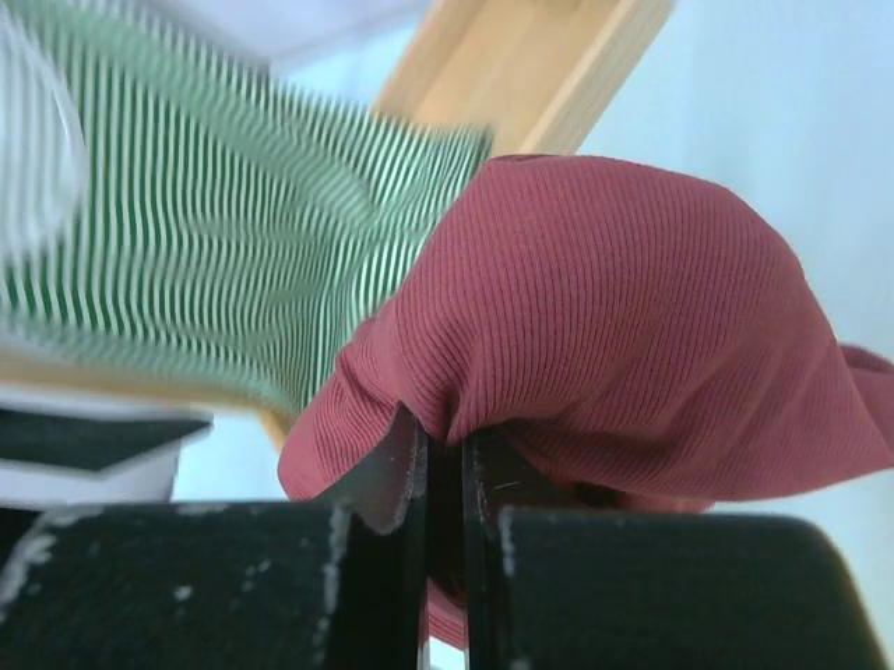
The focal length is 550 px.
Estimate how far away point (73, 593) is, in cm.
3.1
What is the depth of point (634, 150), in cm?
47.2
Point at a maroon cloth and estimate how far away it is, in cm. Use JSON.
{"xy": [606, 310], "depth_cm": 11.1}
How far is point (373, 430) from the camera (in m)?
0.134
